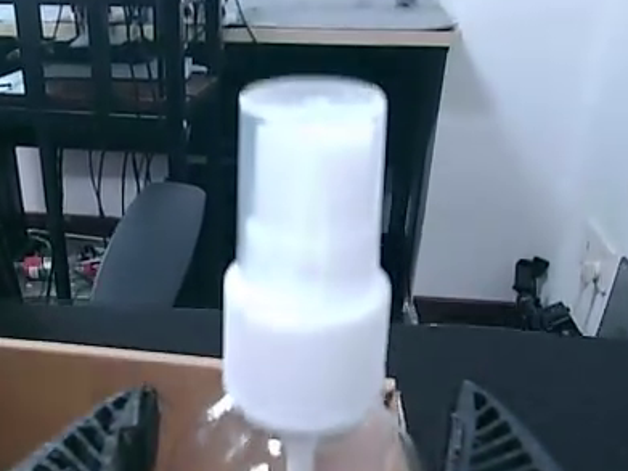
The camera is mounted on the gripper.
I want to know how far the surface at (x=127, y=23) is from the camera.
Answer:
117.4 cm.
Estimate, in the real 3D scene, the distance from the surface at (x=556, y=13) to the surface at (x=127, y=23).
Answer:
89.4 cm.
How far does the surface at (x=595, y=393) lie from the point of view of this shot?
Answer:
26.5 cm.
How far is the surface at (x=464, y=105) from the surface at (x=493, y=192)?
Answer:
20.9 cm.
